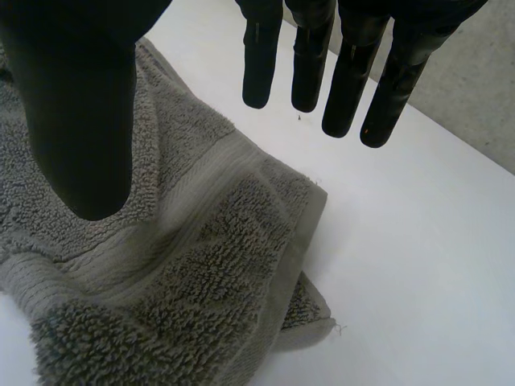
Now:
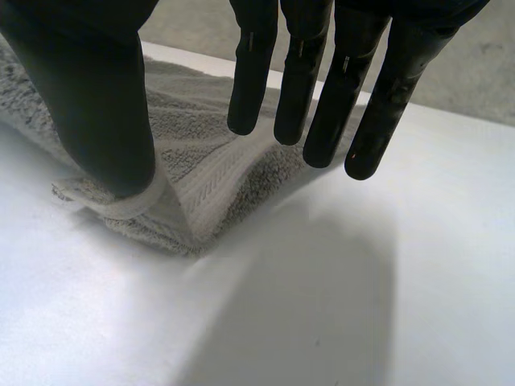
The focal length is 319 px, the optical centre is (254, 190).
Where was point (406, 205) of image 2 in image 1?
[385, 221]
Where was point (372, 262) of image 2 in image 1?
[338, 249]
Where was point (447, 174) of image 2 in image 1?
[435, 209]
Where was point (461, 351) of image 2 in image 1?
[363, 318]
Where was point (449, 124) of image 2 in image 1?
[471, 165]
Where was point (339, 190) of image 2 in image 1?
[341, 191]
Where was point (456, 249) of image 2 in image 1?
[402, 263]
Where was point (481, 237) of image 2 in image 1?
[426, 263]
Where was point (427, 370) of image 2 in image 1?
[337, 318]
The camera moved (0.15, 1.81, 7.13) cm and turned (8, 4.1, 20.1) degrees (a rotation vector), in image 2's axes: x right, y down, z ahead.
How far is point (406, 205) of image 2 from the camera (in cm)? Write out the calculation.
Same point in image 1: (385, 221)
Lens distortion: small
Without the rotation = (385, 221) rotated by (-8, -4.1, -20.1) degrees = (371, 222)
Parallax in x = 371 - 406 = -35 px
Pixels from centre = 371 - 254 = 117 px
Depth = (focal length · move right - pixels from centre · move ahead) / parallax = (319 · 0.15 - 117 · 7.13) / (-35) = (47.85 - 834.21) / (-35) = -786.36 / (-35) = 22.5 cm
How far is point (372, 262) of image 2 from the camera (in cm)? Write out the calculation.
Same point in image 1: (338, 249)
Lens distortion: small
Without the rotation = (338, 249) rotated by (-8, -4.1, -20.1) degrees = (339, 265)
Parallax in x = 339 - 372 = -33 px
Pixels from centre = 339 - 254 = 85 px
Depth = (focal length · move right - pixels from centre · move ahead) / parallax = (319 · 0.15 - 85 · 7.13) / (-33) = (47.85 - 606.05) / (-33) = -558.2 / (-33) = 16.9 cm
